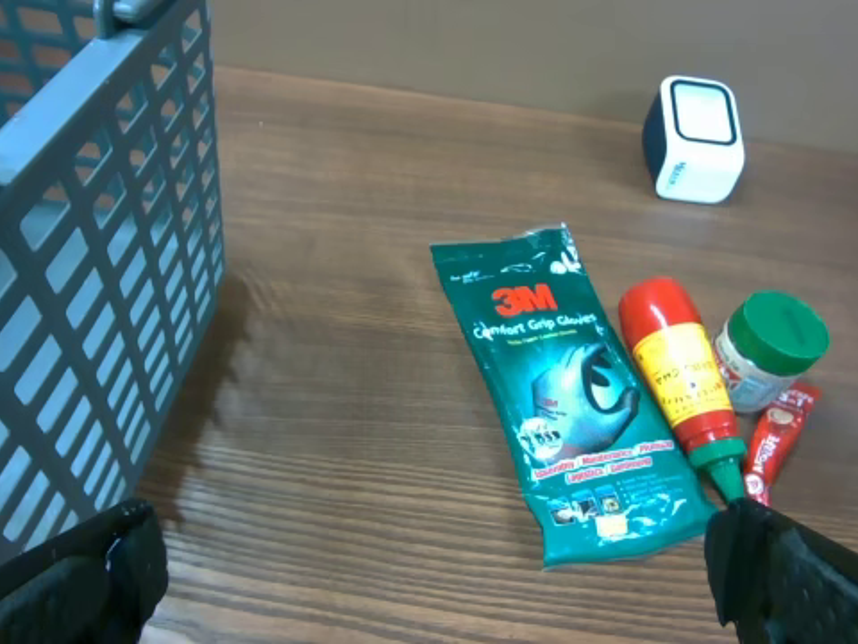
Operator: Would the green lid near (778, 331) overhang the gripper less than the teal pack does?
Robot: yes
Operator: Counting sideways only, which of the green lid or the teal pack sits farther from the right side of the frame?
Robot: the teal pack
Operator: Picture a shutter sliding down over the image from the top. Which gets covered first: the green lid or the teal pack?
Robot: the green lid
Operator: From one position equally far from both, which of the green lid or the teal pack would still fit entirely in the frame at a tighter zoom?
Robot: the green lid
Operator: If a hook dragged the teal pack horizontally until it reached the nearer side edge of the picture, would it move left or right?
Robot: right
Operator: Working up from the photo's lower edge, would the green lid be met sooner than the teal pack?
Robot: no
